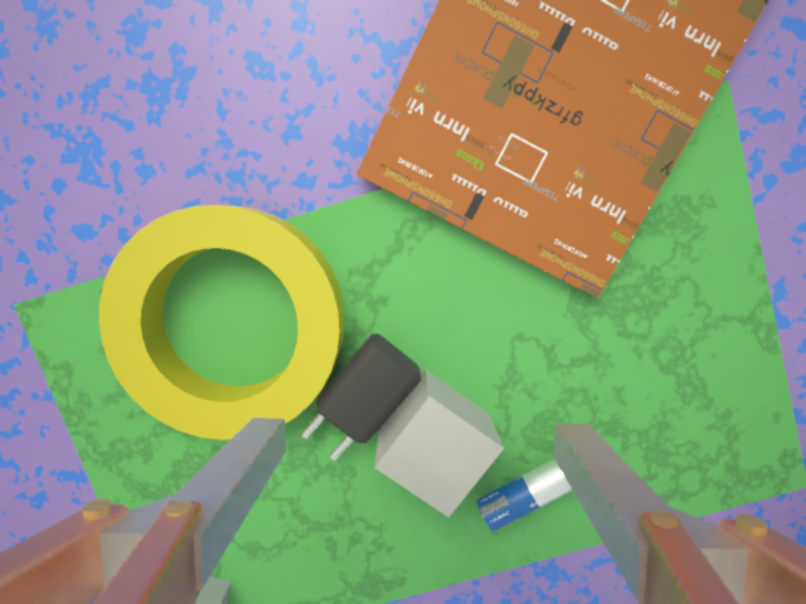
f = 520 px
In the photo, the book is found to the right of the gripper.
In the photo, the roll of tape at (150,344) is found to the left of the gripper.
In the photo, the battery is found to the right of the gripper.
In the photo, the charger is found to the left of the gripper.
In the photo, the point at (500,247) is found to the right of the gripper.
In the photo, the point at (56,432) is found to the left of the gripper.
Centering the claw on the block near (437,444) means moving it 0.9 centimetres right and 4.0 centimetres down.
